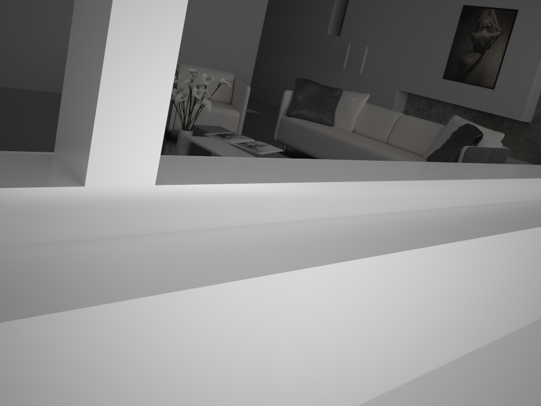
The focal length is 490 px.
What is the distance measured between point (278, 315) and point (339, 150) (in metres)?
3.75

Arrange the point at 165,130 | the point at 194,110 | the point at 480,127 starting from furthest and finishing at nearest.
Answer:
the point at 165,130 > the point at 194,110 > the point at 480,127

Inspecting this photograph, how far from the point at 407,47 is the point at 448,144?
10.4 feet

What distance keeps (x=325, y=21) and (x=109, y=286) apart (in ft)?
27.7

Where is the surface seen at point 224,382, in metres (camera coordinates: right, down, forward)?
(-0.11, 0.44, 1.28)

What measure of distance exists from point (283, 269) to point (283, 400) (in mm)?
1018

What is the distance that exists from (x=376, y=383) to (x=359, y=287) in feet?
1.57

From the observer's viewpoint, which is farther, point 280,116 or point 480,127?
point 280,116

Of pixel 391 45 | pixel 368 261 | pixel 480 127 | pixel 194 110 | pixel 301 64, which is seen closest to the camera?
pixel 368 261

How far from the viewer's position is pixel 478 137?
13.2 ft

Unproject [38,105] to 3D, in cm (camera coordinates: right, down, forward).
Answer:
(-240, -101, 502)

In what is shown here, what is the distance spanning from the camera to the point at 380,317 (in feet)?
5.43

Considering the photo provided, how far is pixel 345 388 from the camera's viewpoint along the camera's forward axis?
1.68m

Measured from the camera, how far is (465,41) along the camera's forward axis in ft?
20.8

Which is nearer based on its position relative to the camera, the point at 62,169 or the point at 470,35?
the point at 62,169

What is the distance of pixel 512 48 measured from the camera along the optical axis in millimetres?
5904

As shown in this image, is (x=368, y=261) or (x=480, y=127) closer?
(x=368, y=261)

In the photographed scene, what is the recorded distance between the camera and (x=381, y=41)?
24.1ft

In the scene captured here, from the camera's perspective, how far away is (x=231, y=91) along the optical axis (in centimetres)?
549

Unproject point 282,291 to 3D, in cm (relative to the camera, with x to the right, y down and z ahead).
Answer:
(3, 22, 129)

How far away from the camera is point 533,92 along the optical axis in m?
5.84

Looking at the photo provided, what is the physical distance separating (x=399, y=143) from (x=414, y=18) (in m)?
2.86

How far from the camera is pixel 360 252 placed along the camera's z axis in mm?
674
